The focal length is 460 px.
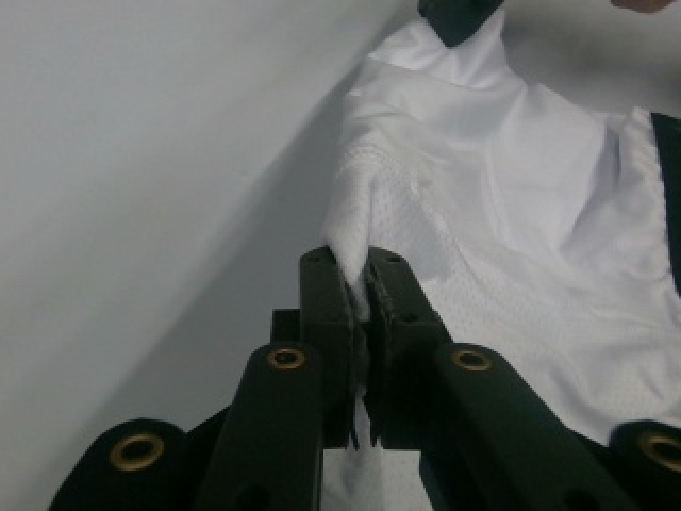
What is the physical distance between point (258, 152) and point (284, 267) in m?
0.057

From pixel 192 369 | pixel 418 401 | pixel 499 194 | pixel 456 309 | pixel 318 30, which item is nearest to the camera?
pixel 418 401

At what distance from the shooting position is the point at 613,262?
0.213 meters

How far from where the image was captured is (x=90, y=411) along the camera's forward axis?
0.453 feet

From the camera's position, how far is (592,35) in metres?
0.312

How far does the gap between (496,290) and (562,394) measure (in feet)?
0.149

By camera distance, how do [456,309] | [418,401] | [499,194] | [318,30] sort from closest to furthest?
[418,401], [456,309], [499,194], [318,30]

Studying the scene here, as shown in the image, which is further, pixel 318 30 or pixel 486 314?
pixel 318 30

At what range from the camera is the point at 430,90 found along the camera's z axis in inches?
8.32

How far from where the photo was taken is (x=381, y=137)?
0.601 ft

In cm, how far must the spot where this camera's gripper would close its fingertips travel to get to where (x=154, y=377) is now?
8.0

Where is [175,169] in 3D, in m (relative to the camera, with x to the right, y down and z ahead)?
(-0.069, -0.036, 0.187)

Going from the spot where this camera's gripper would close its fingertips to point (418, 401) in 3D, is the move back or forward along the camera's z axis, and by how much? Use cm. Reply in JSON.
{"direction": "back", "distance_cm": 3.1}

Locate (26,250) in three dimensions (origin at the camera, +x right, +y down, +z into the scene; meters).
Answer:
(-0.113, -0.002, 0.156)

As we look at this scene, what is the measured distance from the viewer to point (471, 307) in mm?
184

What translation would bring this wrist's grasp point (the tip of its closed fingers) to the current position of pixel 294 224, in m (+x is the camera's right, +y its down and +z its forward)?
(-0.021, -0.019, 0.074)

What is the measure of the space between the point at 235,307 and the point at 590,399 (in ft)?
0.453

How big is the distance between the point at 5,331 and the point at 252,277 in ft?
0.274

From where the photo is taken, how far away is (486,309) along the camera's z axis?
18.7cm

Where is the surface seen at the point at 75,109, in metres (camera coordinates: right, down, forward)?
(-0.114, -0.063, 0.189)

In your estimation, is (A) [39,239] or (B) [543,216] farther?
(B) [543,216]

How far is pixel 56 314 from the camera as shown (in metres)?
0.149

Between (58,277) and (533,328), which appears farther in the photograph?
(533,328)

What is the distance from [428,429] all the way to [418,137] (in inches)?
5.80

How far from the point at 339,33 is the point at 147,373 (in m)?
0.204

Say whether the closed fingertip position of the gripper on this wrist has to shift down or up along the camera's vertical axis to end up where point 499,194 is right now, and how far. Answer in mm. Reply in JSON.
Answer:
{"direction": "up", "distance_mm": 34}

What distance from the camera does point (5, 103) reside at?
182mm
